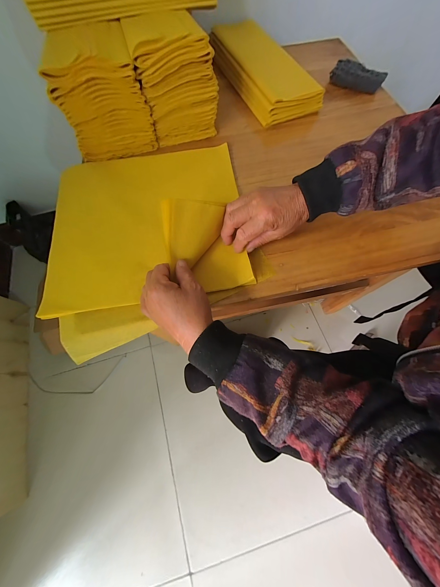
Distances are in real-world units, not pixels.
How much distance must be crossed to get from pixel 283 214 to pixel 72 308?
0.319 metres

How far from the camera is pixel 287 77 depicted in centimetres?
40.7

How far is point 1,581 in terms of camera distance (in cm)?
60.3

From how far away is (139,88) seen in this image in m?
0.327

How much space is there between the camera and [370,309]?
2.416 ft

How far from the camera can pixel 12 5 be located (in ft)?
1.364

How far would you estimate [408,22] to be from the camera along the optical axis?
26.65 inches

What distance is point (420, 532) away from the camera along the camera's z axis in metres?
0.124

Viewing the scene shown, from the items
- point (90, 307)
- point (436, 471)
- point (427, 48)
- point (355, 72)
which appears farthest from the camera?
point (427, 48)

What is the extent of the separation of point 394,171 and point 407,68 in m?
1.049

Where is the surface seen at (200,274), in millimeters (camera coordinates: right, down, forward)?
(-28, -29, 309)

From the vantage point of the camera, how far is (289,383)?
0.205 metres

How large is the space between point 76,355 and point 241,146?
0.469 meters

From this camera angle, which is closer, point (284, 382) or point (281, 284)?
point (284, 382)

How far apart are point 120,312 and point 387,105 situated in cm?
66.7

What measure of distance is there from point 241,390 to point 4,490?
826mm

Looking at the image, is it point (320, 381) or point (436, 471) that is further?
point (320, 381)

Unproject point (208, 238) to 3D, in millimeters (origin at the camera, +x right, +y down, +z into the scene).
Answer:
(-16, -81, 304)

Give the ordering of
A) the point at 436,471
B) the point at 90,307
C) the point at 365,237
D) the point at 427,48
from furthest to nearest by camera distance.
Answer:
the point at 427,48, the point at 365,237, the point at 90,307, the point at 436,471

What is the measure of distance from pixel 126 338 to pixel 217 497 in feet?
2.031

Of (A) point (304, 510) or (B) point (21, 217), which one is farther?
(B) point (21, 217)

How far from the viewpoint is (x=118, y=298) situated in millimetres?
303

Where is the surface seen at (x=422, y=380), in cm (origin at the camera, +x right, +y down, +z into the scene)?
(16.0, 6.9, 16.4)
